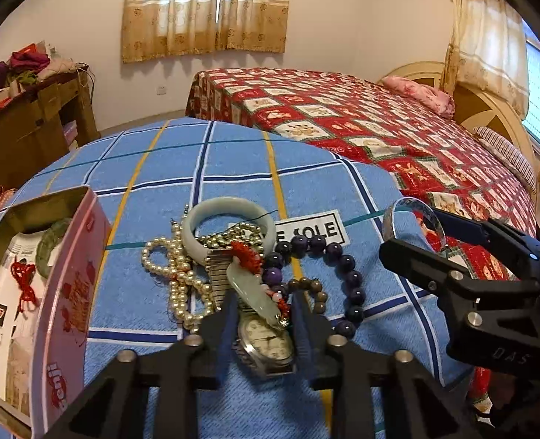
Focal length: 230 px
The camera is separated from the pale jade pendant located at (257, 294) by 115 mm.
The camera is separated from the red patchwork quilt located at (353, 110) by 530 mm.
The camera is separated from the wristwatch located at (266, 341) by 102 mm.
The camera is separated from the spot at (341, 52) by 1961 mm.
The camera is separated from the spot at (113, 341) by 104 mm.
